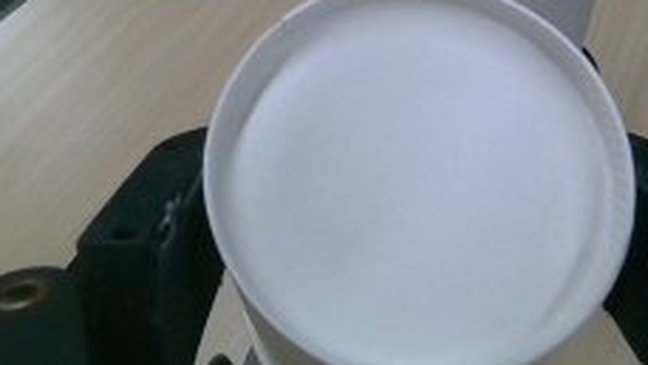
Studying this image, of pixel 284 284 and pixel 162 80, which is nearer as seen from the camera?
pixel 284 284

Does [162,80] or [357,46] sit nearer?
[357,46]

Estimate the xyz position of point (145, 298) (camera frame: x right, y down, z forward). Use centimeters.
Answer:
(-2.0, 1.3, 7.2)

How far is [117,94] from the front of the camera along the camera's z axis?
0.401m

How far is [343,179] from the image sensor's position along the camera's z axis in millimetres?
80

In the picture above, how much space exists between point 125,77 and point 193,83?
0.152 feet

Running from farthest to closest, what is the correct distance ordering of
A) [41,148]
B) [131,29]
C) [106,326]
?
[131,29] → [41,148] → [106,326]

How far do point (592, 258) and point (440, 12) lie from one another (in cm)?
3.9

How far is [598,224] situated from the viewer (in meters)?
0.076

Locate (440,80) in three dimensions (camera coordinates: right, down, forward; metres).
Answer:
(0.016, -0.014, 0.084)

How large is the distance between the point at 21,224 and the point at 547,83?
1.127 ft

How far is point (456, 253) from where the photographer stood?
0.251 feet

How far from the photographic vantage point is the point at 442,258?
3.01 inches

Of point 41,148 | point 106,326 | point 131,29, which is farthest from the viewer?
point 131,29

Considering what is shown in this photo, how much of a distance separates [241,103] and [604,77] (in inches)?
14.84

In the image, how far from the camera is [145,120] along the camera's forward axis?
0.390 meters

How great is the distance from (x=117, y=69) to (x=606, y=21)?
1.128 feet

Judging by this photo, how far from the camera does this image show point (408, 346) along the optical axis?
7.3cm

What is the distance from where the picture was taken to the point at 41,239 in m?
0.353

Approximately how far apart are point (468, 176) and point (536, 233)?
11mm

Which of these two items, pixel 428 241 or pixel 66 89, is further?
pixel 66 89

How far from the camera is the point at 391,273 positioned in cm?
7.6

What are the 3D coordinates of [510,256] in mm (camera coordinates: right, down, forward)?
(23, 9, 76)
